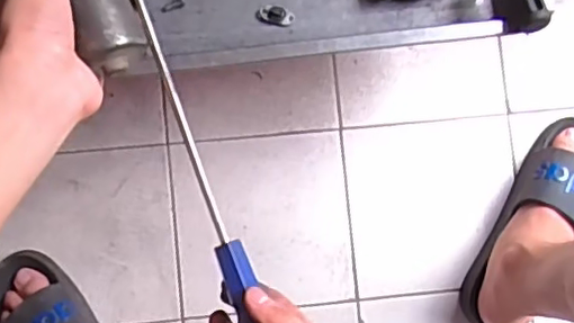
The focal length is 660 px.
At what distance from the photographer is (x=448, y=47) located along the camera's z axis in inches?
30.78

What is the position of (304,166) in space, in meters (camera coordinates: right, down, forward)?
(0.020, 0.006, 0.759)

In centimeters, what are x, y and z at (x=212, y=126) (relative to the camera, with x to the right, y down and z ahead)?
(-8.6, -3.9, 75.4)

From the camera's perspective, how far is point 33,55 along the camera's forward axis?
0.346 metres

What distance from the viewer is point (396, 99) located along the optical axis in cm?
78.0

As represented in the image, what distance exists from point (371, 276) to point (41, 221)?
0.382 meters

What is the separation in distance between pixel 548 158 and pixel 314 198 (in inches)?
10.37

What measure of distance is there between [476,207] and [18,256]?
0.523 m

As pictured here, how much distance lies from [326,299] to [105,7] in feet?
1.500

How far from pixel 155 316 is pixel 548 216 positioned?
1.447 ft

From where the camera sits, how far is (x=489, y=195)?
0.770 m

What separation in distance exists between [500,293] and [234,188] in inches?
12.18

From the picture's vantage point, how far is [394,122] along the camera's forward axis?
30.69 inches

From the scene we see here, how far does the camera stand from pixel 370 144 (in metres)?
0.774

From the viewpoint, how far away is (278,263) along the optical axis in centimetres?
74.4

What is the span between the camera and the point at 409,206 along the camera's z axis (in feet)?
2.526

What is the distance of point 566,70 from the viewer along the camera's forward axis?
78.5 centimetres

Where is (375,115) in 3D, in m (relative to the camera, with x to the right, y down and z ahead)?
(0.103, -0.053, 0.775)
